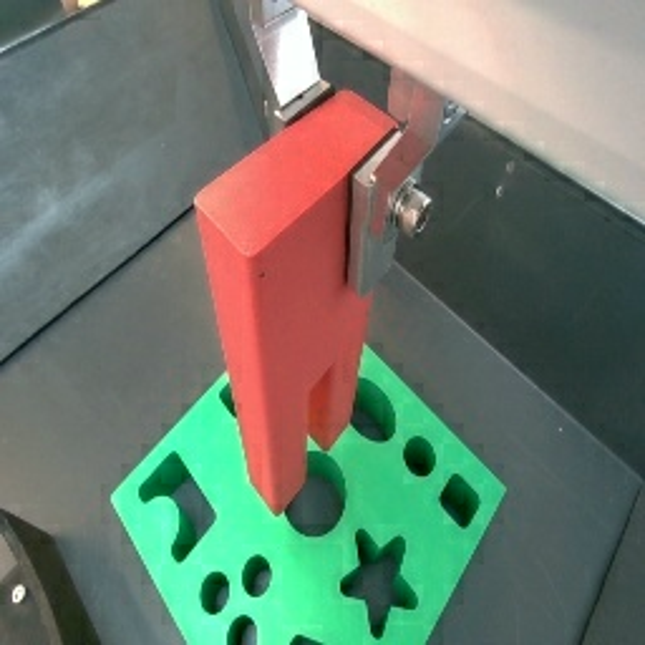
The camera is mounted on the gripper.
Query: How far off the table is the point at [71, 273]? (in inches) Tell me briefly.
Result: It's 1 in up.
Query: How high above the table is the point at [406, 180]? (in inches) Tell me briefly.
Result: It's 12 in up.
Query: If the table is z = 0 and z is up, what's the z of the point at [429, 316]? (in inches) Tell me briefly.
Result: It's 0 in up.
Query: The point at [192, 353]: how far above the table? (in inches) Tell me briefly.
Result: It's 0 in up.
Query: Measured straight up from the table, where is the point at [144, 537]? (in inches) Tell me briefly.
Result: It's 2 in up.
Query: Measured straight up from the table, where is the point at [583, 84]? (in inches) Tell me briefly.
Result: Its height is 13 in.
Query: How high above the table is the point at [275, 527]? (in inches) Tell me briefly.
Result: Its height is 2 in.
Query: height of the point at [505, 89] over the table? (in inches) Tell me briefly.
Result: It's 13 in up.
